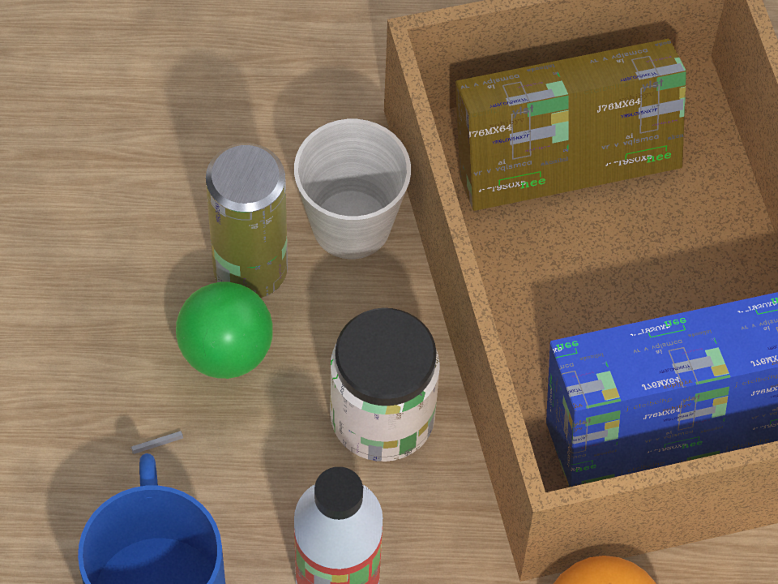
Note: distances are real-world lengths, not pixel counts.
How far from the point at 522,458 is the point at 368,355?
12.8 cm

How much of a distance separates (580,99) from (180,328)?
1.050 ft

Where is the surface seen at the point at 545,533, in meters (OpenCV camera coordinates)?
(0.100, 0.155, 1.621)

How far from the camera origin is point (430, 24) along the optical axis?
68.97 inches

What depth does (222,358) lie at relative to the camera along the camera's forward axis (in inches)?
67.21

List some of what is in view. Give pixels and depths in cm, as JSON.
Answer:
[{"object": "box", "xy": [570, 123], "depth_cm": 176.9}, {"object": "can", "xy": [248, 217], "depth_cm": 167.5}]

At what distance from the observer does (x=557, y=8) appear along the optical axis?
1.773 meters

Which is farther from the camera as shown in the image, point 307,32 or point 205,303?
point 307,32

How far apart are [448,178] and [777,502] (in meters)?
0.308

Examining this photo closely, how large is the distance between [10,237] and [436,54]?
330 millimetres

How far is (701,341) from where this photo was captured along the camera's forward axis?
5.461 ft

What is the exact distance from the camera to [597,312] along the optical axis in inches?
70.16

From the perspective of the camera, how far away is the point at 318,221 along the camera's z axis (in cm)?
175.0

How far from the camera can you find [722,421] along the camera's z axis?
1685 millimetres

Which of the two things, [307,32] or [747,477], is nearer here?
[747,477]

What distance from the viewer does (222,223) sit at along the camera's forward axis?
66.61 inches

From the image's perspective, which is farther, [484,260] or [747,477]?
[484,260]

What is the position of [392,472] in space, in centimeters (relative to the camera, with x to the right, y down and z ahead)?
(0.2, 12.3, 172.5)
